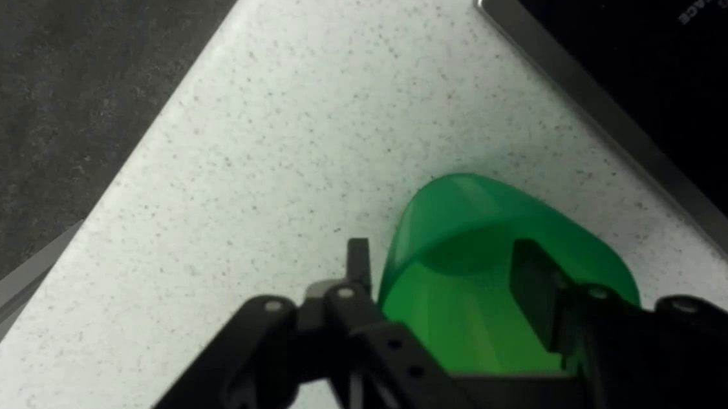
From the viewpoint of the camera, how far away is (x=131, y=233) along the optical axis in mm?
215

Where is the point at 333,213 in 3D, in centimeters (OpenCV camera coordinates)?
(-1.4, 0.4, 21.1)

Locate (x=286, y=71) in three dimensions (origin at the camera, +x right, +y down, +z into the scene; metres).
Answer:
(-0.031, -0.053, 0.188)

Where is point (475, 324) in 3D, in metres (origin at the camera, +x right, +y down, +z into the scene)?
(0.046, 0.050, 0.199)

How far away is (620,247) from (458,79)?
0.347ft

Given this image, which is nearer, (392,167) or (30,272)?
(392,167)

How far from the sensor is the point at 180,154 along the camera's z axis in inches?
7.90

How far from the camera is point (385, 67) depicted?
0.612 ft

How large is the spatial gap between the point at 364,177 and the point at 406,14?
6.7 cm

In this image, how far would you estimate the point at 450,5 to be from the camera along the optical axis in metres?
0.178

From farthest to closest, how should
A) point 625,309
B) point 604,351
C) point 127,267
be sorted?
1. point 127,267
2. point 625,309
3. point 604,351

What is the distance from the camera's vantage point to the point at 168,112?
19.4 centimetres

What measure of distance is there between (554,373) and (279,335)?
0.195 ft

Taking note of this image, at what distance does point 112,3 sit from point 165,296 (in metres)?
1.013

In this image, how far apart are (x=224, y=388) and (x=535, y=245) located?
0.356 feet

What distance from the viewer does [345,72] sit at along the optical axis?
0.187 meters

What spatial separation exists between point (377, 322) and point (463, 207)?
0.069 meters

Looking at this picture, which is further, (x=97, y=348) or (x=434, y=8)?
(x=97, y=348)

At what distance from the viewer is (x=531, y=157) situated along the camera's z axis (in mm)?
199

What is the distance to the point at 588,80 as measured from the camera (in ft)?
0.603

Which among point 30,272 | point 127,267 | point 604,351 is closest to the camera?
point 604,351

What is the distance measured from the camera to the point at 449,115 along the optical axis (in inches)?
7.61

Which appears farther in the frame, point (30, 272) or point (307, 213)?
point (30, 272)
